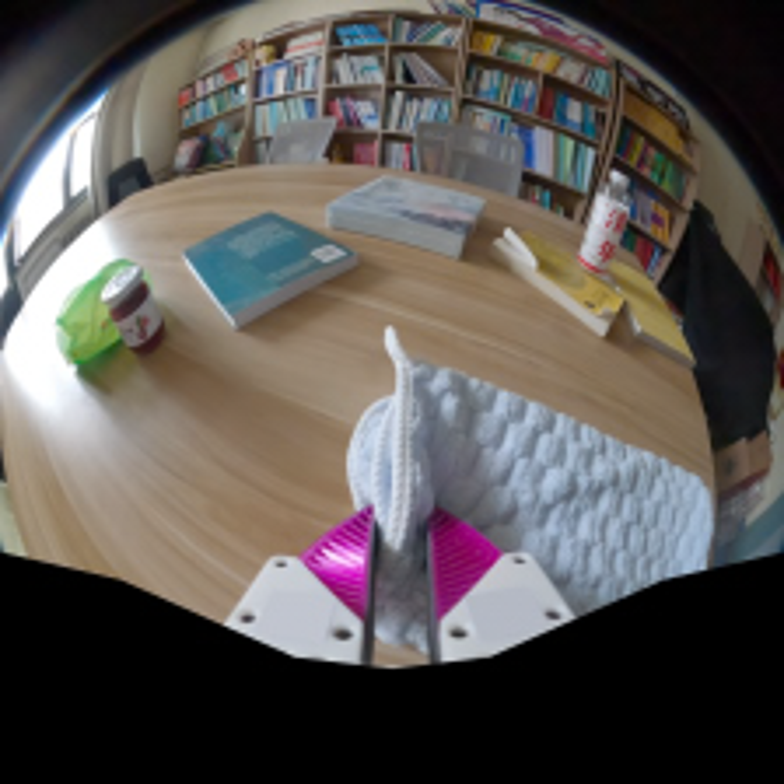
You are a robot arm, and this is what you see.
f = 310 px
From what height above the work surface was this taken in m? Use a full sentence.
The camera is 0.206 m above the work surface.
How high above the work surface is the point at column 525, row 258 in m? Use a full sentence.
Relative to the work surface, the height of the point at column 525, row 258 is 0.029 m.
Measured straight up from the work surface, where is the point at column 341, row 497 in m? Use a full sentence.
Relative to the work surface, the height of the point at column 341, row 497 is 0.000 m.
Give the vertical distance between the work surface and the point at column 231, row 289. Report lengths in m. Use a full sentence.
Measured up from the work surface, the point at column 231, row 289 is at 0.018 m.
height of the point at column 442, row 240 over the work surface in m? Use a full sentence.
Measured up from the work surface, the point at column 442, row 240 is at 0.024 m.
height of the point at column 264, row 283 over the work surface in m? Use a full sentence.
Relative to the work surface, the height of the point at column 264, row 283 is 0.018 m.
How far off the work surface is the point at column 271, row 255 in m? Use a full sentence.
Relative to the work surface, the height of the point at column 271, row 255 is 0.018 m.
